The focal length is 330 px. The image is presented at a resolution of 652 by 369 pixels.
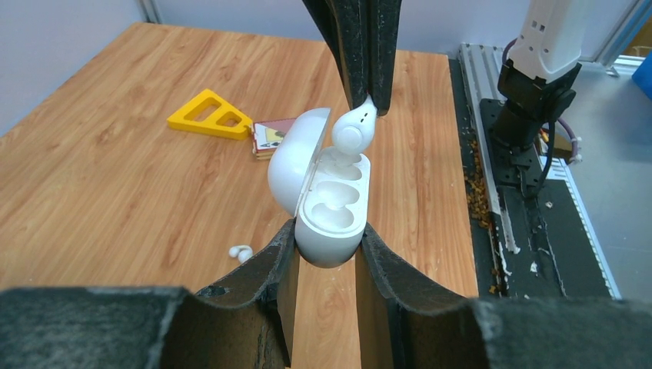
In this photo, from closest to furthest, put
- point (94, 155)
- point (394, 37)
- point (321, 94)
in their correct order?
point (394, 37) → point (94, 155) → point (321, 94)

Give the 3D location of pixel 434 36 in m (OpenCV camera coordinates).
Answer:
(0.228, -0.335, 0.734)

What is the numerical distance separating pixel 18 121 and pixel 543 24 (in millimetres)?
763

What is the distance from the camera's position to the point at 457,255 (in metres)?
0.406

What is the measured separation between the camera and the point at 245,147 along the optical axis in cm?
51.1

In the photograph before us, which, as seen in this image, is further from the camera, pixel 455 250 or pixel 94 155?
pixel 94 155

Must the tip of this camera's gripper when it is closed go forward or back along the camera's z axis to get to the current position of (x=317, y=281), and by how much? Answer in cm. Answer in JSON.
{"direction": "forward", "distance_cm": 23.1}

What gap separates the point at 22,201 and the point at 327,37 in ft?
1.663

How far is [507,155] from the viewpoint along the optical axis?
19.91 inches

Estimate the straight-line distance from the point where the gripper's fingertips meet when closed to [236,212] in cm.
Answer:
31.3

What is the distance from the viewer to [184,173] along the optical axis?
0.474m

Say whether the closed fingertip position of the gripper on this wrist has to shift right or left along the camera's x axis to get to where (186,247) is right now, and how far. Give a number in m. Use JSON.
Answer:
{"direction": "left", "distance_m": 0.175}

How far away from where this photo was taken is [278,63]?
0.661 metres

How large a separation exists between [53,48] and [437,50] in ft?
2.465

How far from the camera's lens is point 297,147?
0.115 metres

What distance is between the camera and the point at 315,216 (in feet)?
0.370

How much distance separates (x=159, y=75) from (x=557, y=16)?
626 mm

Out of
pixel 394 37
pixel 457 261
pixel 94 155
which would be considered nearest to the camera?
pixel 394 37

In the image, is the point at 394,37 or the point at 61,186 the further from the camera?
the point at 61,186

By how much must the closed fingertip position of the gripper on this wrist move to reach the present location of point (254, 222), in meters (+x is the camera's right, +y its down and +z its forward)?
(-0.097, 0.028, 0.277)

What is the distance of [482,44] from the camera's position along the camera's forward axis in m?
0.736

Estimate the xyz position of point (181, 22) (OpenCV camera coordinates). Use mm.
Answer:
(-364, -398, 795)

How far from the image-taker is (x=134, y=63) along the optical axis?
0.645 meters

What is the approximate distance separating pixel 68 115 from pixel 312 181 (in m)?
0.610

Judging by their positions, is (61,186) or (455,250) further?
(61,186)

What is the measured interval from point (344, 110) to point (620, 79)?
58.0 centimetres

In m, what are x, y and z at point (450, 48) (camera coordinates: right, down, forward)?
(0.270, -0.316, 0.749)
